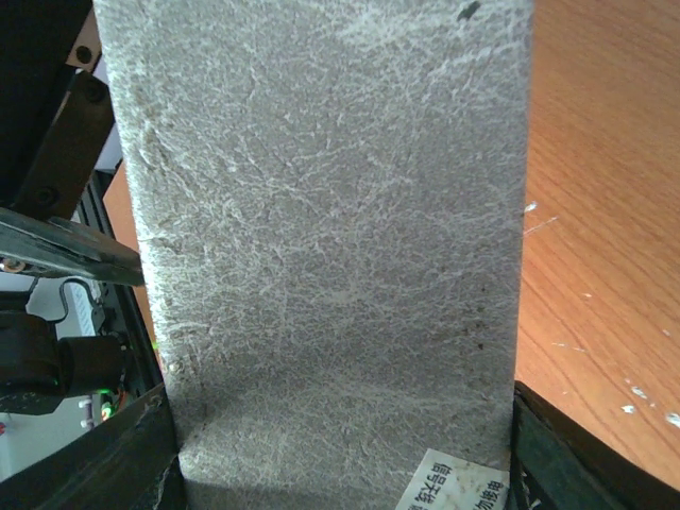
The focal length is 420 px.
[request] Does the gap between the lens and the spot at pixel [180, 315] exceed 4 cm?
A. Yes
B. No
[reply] A.
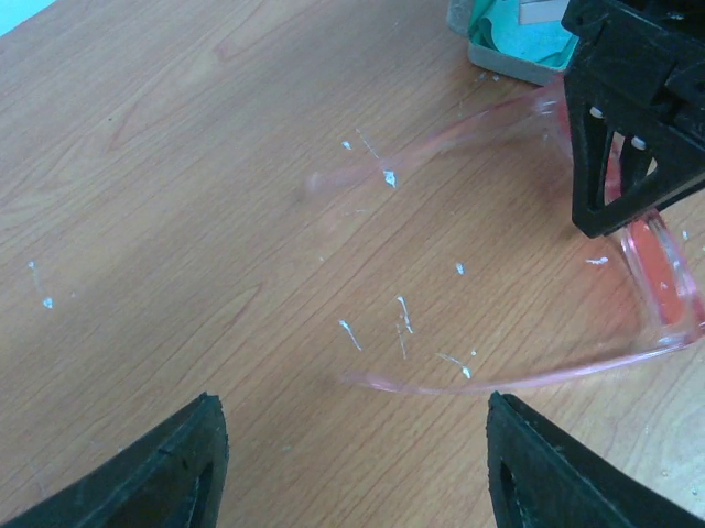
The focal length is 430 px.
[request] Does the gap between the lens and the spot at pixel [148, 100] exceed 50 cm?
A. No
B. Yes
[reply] A.
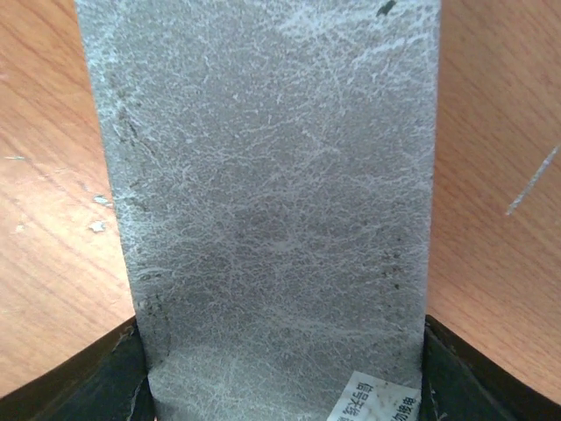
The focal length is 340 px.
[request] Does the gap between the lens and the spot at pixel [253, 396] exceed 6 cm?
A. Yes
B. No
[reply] A.
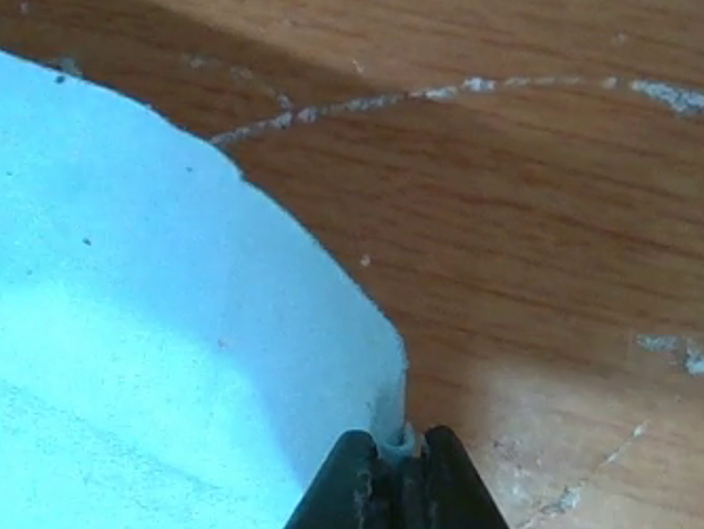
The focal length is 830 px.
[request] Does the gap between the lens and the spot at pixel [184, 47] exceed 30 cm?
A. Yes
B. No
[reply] B.
